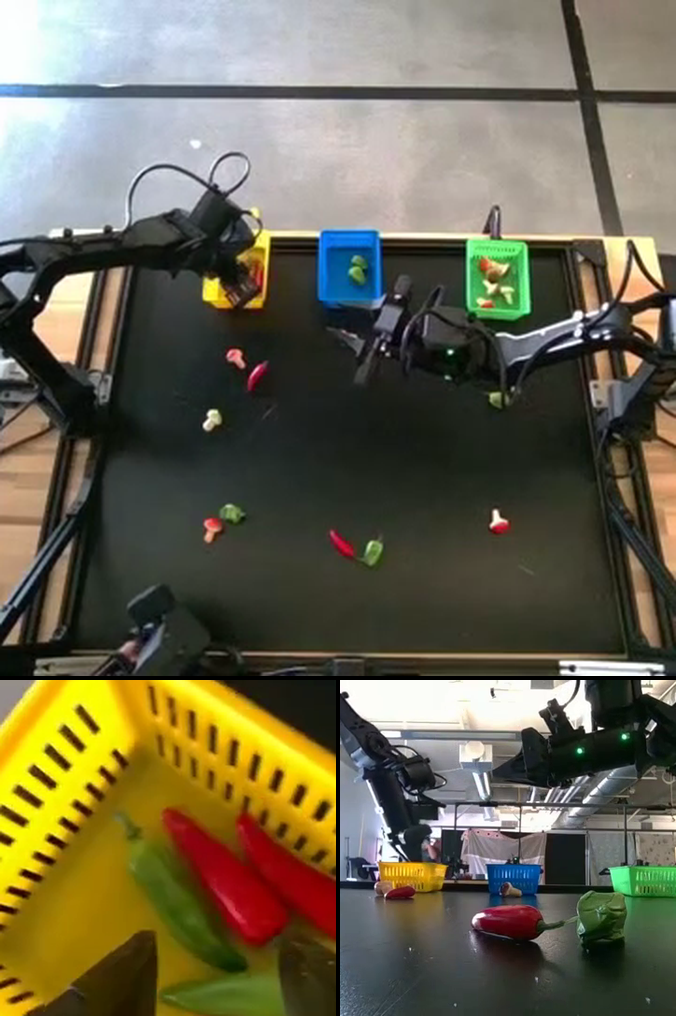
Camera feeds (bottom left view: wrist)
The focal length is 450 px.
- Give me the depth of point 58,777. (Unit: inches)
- About 5.4 in
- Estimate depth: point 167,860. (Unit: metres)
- About 0.152 m
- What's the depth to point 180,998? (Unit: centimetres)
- About 14.4 cm
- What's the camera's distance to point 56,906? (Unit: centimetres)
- About 16.1 cm
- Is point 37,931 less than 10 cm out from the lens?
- No
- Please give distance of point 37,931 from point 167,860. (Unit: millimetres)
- About 53 mm
